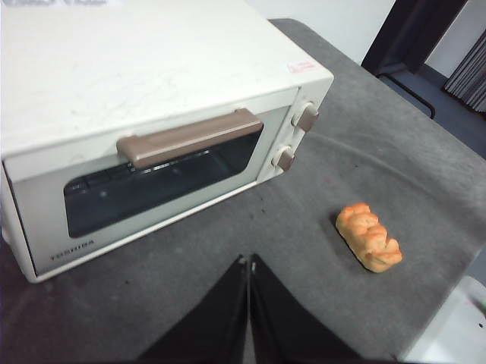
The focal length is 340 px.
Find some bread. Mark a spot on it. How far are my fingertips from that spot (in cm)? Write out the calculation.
Where the fingertips would meet: pixel (251, 265), depth ≈ 12.3 cm
Bread: pixel (369, 236), depth ≈ 49.0 cm
Ahead = object depth - fingertip depth = 49.0 - 12.3 = 36.7 cm
Right of the fingertips ≈ 17.0 cm
Down from the fingertips ≈ 4.7 cm
Straight-line distance = √(ahead² + right² + down²) = √(36.7² + 17.0² + 4.7²) = 40.7 cm
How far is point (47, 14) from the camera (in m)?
0.32
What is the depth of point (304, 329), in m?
0.07
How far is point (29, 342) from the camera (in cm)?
32.2
